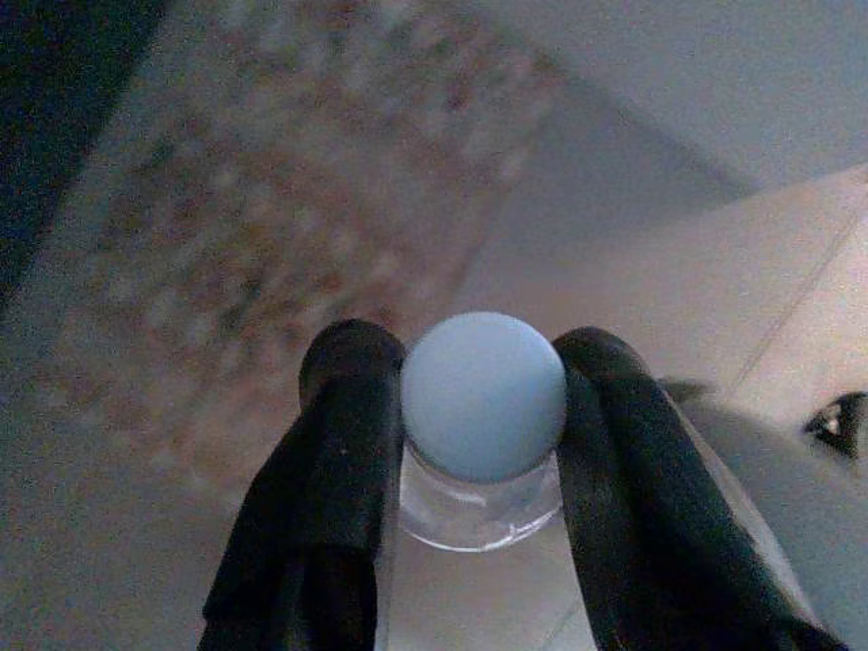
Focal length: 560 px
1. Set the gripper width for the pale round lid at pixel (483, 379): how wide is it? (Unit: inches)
About 1.0 inches, judging by the image.
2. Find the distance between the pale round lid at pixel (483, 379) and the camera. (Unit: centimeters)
8.7 centimeters or so.
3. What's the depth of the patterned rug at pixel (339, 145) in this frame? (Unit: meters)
I'd estimate 0.662 meters.
